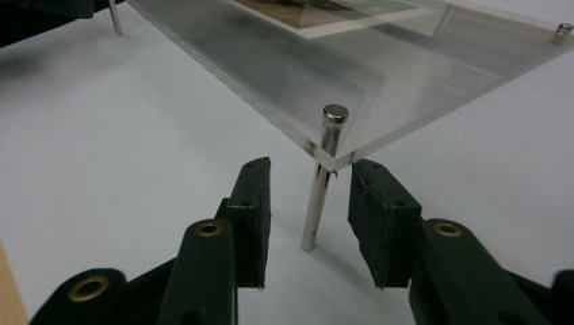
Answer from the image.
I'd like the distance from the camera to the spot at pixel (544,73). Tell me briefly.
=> About 19.0 centimeters from the camera.
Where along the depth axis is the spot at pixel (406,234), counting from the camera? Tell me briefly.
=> Approximately 7.1 centimeters.
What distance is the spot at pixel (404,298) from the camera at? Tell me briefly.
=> Around 11.5 centimeters.
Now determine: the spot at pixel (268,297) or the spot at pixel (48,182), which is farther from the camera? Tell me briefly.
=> The spot at pixel (48,182).
